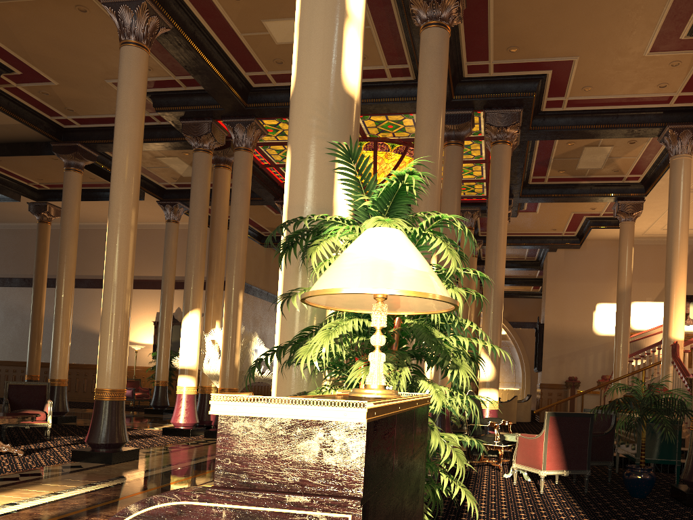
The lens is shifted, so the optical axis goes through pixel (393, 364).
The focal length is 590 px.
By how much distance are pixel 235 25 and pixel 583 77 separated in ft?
17.9

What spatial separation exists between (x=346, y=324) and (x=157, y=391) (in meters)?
15.5

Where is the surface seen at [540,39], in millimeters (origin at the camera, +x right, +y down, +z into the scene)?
(2071, -4708, 8521)

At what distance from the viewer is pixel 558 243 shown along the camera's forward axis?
19470 millimetres

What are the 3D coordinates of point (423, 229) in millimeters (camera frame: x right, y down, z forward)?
(111, -512, 2230)

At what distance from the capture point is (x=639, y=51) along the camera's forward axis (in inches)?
343

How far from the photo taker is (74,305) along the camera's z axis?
20.8 metres

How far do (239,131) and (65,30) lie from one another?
302cm

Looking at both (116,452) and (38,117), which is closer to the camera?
(116,452)

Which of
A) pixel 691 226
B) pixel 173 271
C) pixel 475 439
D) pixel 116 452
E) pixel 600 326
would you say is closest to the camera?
pixel 475 439

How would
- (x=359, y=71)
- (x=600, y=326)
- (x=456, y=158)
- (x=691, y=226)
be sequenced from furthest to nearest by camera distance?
(x=600, y=326), (x=691, y=226), (x=456, y=158), (x=359, y=71)

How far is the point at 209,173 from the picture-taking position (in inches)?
440

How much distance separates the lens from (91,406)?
18.3 m

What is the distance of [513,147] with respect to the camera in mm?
11046

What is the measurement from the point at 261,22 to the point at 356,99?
22.3 feet

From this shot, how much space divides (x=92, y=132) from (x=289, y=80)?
5119 mm

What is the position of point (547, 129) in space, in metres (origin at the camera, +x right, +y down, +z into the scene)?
(2.79, -4.33, 10.83)

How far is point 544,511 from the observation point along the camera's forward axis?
18.3 ft

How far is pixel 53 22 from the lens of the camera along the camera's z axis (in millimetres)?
8615

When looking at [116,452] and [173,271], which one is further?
[173,271]

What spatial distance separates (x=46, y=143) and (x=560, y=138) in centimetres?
1116

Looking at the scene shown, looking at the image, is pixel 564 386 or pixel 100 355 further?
pixel 564 386

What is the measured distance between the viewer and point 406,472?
4.34ft
